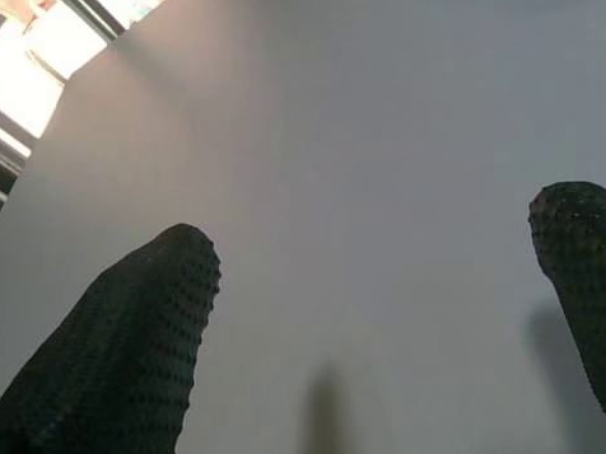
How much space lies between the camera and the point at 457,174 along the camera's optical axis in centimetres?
18.6

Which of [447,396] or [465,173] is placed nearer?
[447,396]

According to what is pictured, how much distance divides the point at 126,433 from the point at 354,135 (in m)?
0.193

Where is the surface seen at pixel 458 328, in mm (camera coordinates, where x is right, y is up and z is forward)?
(45, -29, 149)

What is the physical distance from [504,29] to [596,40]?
0.045 meters

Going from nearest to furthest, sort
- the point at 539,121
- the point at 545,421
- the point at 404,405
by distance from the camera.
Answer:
the point at 545,421 → the point at 404,405 → the point at 539,121

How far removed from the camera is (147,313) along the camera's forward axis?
72 mm

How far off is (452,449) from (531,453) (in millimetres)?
20

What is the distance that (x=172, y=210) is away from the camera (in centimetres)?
30.4

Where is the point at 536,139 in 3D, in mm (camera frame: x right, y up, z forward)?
(81, 30, 174)

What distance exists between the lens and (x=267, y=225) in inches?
9.30

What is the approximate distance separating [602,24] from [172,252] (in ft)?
0.624

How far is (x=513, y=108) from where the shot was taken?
0.190m

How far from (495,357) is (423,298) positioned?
32 mm

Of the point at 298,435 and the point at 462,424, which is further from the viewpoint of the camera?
the point at 298,435

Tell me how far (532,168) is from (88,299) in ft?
0.472

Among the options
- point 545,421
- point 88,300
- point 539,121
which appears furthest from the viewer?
point 539,121

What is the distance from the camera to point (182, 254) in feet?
0.286

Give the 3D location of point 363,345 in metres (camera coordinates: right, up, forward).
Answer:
(0.019, -0.038, 0.167)

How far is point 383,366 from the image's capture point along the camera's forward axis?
158 mm

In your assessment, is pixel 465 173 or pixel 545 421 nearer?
pixel 545 421

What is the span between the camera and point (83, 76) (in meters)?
0.686

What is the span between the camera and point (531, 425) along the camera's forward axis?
0.122 m
